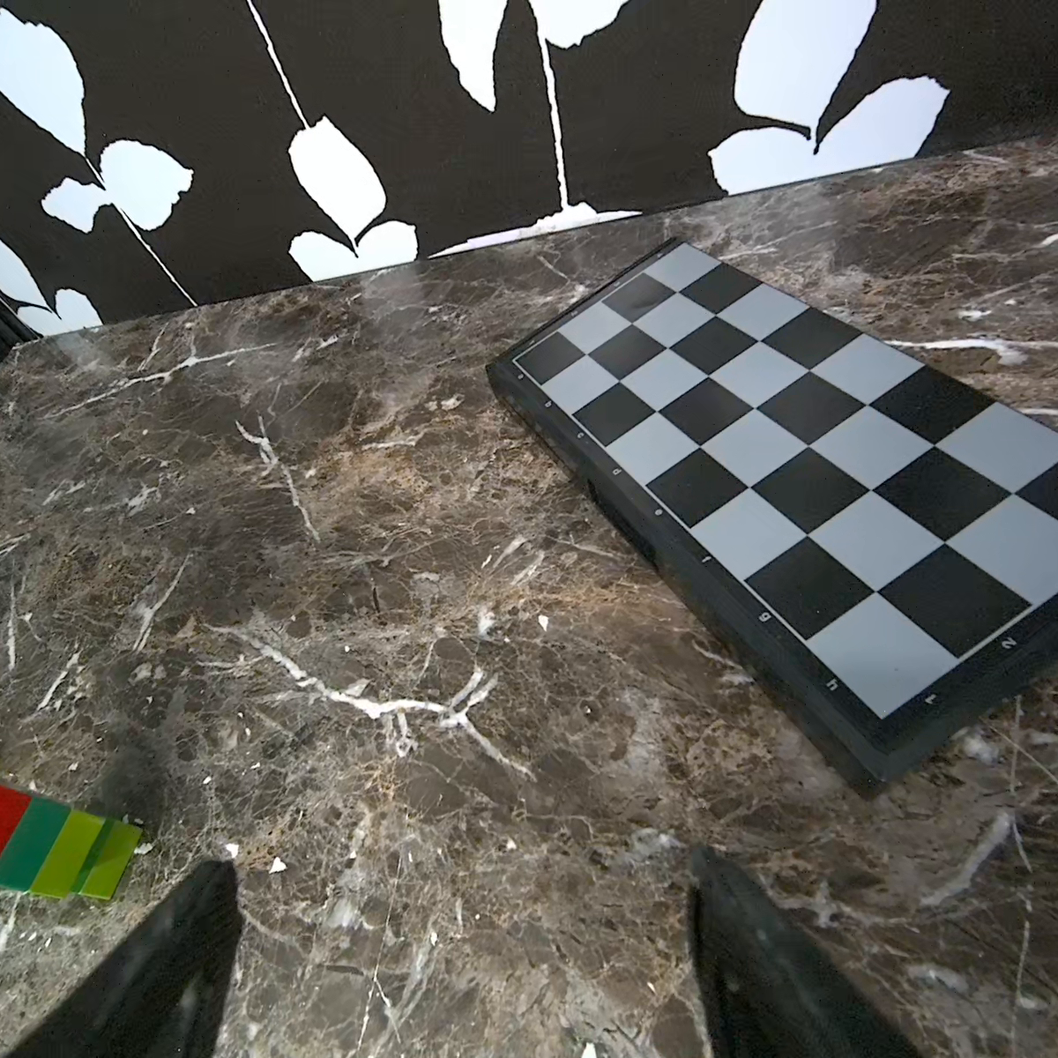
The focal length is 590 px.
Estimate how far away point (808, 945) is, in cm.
7.4
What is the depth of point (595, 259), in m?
0.441
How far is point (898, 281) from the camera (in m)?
0.337
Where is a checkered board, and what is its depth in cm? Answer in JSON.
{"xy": [903, 541], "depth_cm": 23.0}
